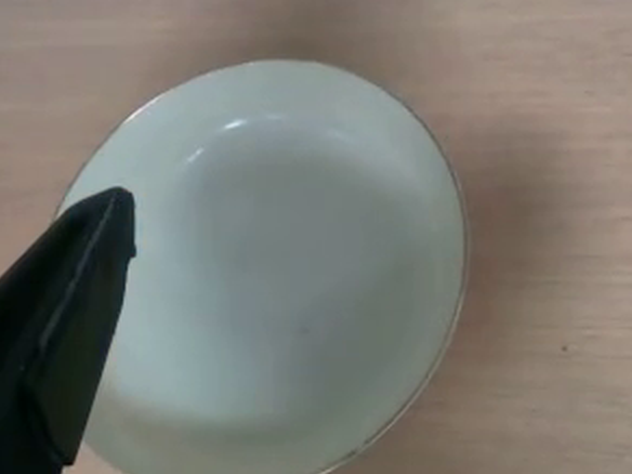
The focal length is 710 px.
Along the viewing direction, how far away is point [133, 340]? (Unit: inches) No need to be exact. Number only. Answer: 9
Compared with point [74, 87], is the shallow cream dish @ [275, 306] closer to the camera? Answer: Yes.
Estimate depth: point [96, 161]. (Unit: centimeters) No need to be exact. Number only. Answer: 25
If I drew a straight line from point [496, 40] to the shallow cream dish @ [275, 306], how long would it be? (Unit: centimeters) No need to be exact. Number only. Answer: 11
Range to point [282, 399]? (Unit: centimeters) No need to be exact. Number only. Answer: 21
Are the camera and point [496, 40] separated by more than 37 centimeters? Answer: No.
